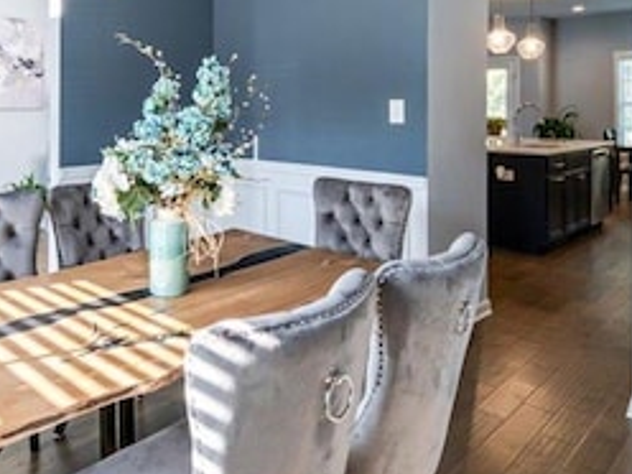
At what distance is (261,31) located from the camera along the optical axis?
14.1ft

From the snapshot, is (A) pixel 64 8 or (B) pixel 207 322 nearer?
(B) pixel 207 322

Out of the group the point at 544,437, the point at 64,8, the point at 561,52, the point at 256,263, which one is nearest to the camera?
the point at 256,263

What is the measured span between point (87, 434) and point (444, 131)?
101 inches

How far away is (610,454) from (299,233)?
217 cm

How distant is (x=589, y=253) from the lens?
6085mm

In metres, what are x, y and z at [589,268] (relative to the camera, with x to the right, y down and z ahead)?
(2.15, 0.18, 5.56)

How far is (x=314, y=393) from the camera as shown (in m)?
1.12

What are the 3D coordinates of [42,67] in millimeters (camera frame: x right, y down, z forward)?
(-3073, -1890, 6224)

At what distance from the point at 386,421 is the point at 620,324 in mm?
3146

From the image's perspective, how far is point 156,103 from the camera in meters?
1.79

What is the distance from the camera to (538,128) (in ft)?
24.5

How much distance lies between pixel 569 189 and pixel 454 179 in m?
2.86

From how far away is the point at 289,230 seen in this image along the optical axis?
4.39 meters

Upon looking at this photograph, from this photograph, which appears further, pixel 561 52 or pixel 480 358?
pixel 561 52

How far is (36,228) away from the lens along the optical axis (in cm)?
238

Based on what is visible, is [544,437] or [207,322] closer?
[207,322]

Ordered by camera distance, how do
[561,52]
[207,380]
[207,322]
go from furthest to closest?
1. [561,52]
2. [207,322]
3. [207,380]

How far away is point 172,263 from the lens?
1.93m

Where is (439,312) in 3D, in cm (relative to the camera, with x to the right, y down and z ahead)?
(27, 16, 156)

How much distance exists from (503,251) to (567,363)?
8.43ft

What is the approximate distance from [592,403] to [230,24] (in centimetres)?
324

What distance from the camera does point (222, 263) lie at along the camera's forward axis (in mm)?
2366
